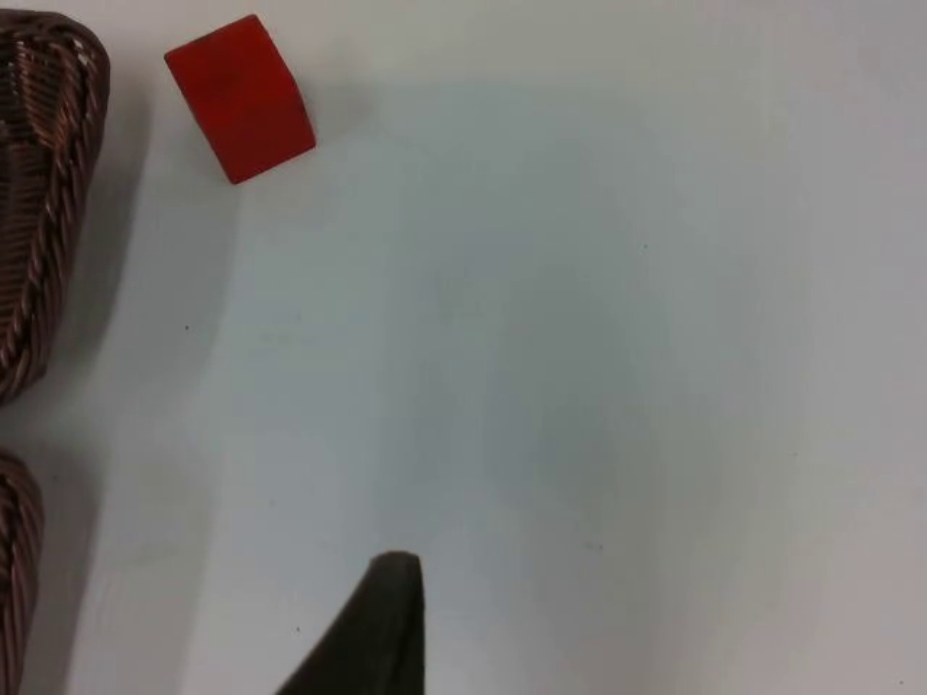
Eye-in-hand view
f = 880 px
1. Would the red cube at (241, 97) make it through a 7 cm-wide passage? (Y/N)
Y
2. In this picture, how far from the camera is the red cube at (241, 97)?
~41.2 cm
